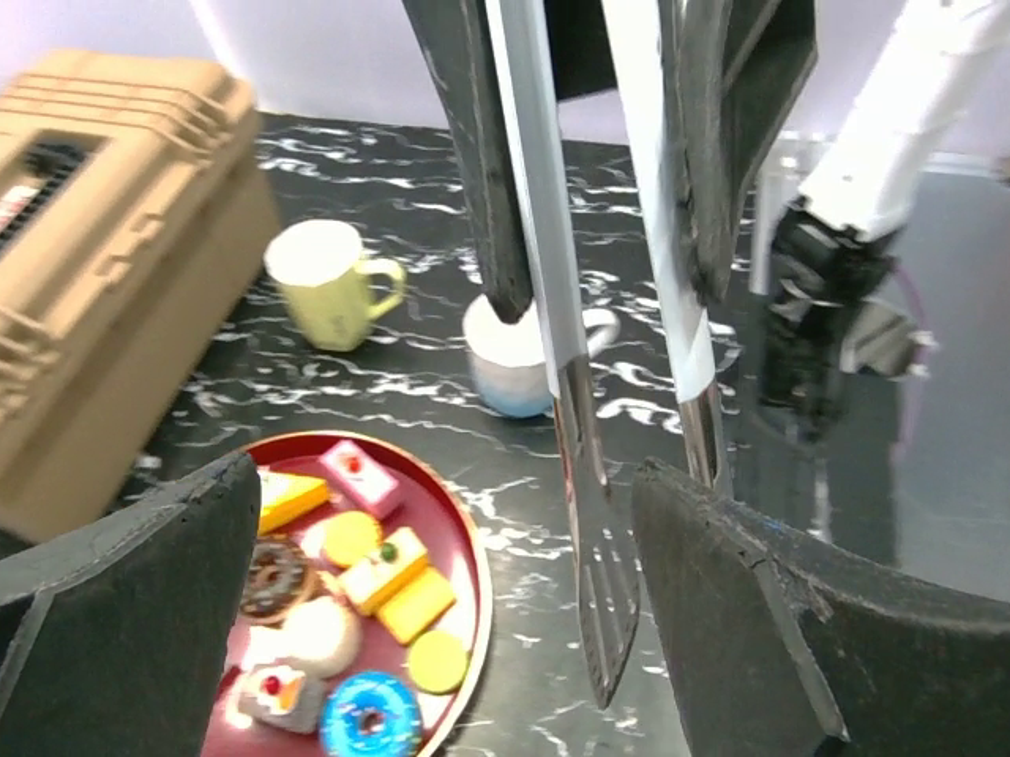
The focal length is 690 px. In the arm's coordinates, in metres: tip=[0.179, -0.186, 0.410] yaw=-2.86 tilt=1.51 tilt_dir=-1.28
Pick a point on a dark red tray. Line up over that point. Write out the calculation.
Dark red tray: at (430, 511)
Where the gripper would land: (505, 750)
Error right in the image ≈ -0.055 m
Error up in the image ≈ 0.179 m
Image right, in the arm's axes = (cos(yaw), sin(yaw)) = (cos(-2.86), sin(-2.86)) = (-0.961, -0.278)
Image up, in the arm's axes = (-sin(yaw), cos(yaw)) = (0.278, -0.961)
Move = error right * image right + error up * image up = -0.055 * (-0.961, -0.278) + 0.179 * (0.278, -0.961) = (0.103, -0.157) m
New position = tip + move = (0.179, -0.186) + (0.103, -0.157) = (0.282, -0.343) m
Distance to move = sqrt(0.103^2 + (-0.157)^2) = 0.188 m
Lined up to begin with (within 0.02 m)? 0.188 >= 0.02, so no
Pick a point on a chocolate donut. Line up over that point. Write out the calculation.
Chocolate donut: at (281, 576)
Where the gripper would land: (505, 750)
Error right in the image ≈ -0.167 m
Error up in the image ≈ 0.118 m
Image right, in the arm's axes = (cos(yaw), sin(yaw)) = (cos(-2.86), sin(-2.86)) = (-0.961, -0.278)
Image up, in the arm's axes = (-sin(yaw), cos(yaw)) = (0.278, -0.961)
Move = error right * image right + error up * image up = -0.167 * (-0.961, -0.278) + 0.118 * (0.278, -0.961) = (0.193, -0.067) m
New position = tip + move = (0.179, -0.186) + (0.193, -0.067) = (0.372, -0.253) m
Distance to move = sqrt(0.193^2 + (-0.067)^2) = 0.204 m
Lined up to begin with (within 0.02 m)? 0.204 >= 0.02, so no
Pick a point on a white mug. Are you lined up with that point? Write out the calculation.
White mug: at (505, 346)
Where the gripper would land: (505, 750)
Error right in the image ≈ 0.015 m
Error up in the image ≈ 0.282 m
Image right, in the arm's axes = (cos(yaw), sin(yaw)) = (cos(-2.86), sin(-2.86)) = (-0.961, -0.278)
Image up, in the arm's axes = (-sin(yaw), cos(yaw)) = (0.278, -0.961)
Move = error right * image right + error up * image up = 0.015 * (-0.961, -0.278) + 0.282 * (0.278, -0.961) = (0.064, -0.275) m
New position = tip + move = (0.179, -0.186) + (0.064, -0.275) = (0.243, -0.461) m
Distance to move = sqrt(0.064^2 + (-0.275)^2) = 0.282 m
Lined up (within 0.02 m)? 0.282 >= 0.02, so no
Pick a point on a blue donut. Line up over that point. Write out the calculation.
Blue donut: at (370, 716)
Where the gripper would land: (505, 750)
Error right in the image ≈ -0.092 m
Error up in the image ≈ 0.019 m
Image right, in the arm's axes = (cos(yaw), sin(yaw)) = (cos(-2.86), sin(-2.86)) = (-0.961, -0.278)
Image up, in the arm's axes = (-sin(yaw), cos(yaw)) = (0.278, -0.961)
Move = error right * image right + error up * image up = -0.092 * (-0.961, -0.278) + 0.019 * (0.278, -0.961) = (0.094, 0.007) m
New position = tip + move = (0.179, -0.186) + (0.094, 0.007) = (0.273, -0.179) m
Distance to move = sqrt(0.094^2 + 0.007^2) = 0.094 m
Lined up to begin with (within 0.02 m)? 0.094 >= 0.02, so no
